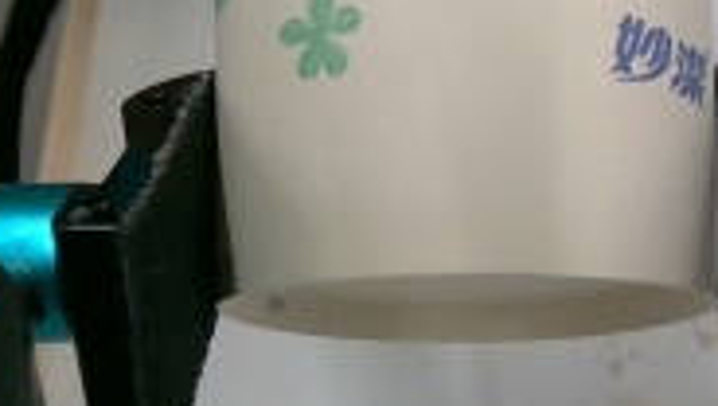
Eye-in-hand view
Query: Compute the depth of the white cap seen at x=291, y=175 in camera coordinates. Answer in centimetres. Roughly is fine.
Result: not in the image
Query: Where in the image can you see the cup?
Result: x=466, y=5
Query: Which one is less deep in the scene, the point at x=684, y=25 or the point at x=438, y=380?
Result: point at x=684, y=25
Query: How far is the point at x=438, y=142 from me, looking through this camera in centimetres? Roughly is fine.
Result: 7
